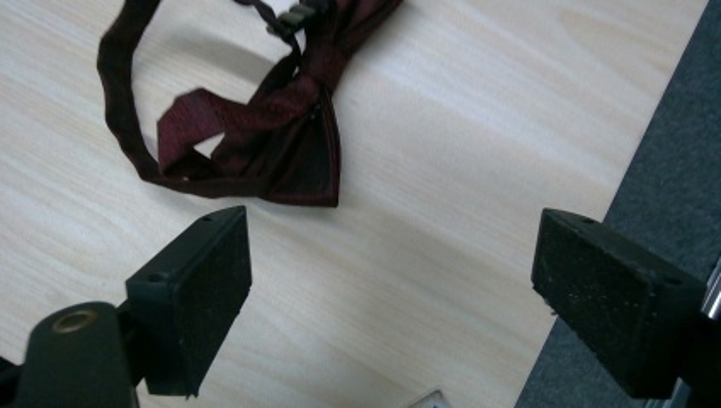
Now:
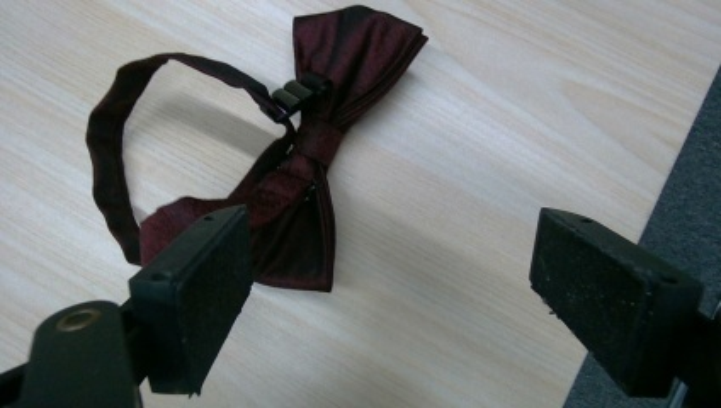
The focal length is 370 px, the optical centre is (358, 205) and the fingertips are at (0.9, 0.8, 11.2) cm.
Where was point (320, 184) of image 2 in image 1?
[325, 105]
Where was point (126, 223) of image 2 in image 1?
[138, 147]
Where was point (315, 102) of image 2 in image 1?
[319, 22]
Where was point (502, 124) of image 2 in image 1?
[500, 52]
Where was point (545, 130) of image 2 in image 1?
[541, 57]
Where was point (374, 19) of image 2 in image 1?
out of view
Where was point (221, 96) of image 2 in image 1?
[227, 27]
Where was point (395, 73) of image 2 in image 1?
[396, 1]
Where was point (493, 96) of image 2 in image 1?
[492, 25]
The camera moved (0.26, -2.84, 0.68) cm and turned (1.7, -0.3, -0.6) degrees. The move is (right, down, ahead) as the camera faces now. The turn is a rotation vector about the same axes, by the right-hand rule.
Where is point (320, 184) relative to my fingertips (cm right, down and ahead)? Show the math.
Match in image 1: (325, 105)
Lens distortion: small
Corrected for the turn = (325, 105) rotated by (-1.7, 0.3, 0.6) degrees = (328, 116)
Shift in y = 116 - 184 = -68 px
Pixels from centre = 116 - 205 = -89 px
Depth = (focal length × move down - pixels from centre × move ahead) / shift = (370 × (-2.84) - (-89) × 0.68) / (-68) = (-1050.8 - (-60.52)) / (-68) = -990.28 / (-68) = 14.6 cm
Right of the camera = (x - centre x) × depth / focal length = (320 - 358) × 14.6 / 370 = -1.5 cm
Down from the camera = (y - centre y) × depth / focal length = (184 - 205) × 14.6 / 370 = -0.8 cm
From the fingertips = (right, down, depth) - fingertips = (-1.5, -0.8, 14.6) - (0.9, 0.8, 11.2) = (-2.4, -1.6, 3.4) cm
If I closed now, would that point be between the fingertips? no
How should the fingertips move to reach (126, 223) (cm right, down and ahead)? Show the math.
Match in image 1: (138, 147)
Lens distortion: small
Corrected for the turn = (138, 147) rotated by (-1.7, 0.3, 0.6) degrees = (142, 156)
Shift in y = 156 - 223 = -67 px
Pixels from centre = 156 - 205 = -49 px
Depth = (focal length × move down - pixels from centre × move ahead) / shift = (370 × (-2.84) - (-49) × 0.68) / (-67) = (-1050.8 - (-33.32)) / (-67) = -1017.48 / (-67) = 15.2 cm
Right of the camera = (x - centre x) × depth / focal length = (126 - 358) × 15.2 / 370 = -9.5 cm
Down from the camera = (y - centre y) × depth / focal length = (223 - 205) × 15.2 / 370 = 0.7 cm
From the fingertips = (right, down, depth) - fingertips = (-9.5, 0.7, 15.2) - (0.9, 0.8, 11.2) = (-10.4, -0.1, 4.0) cm
If I closed now, would that point be between the fingertips? no
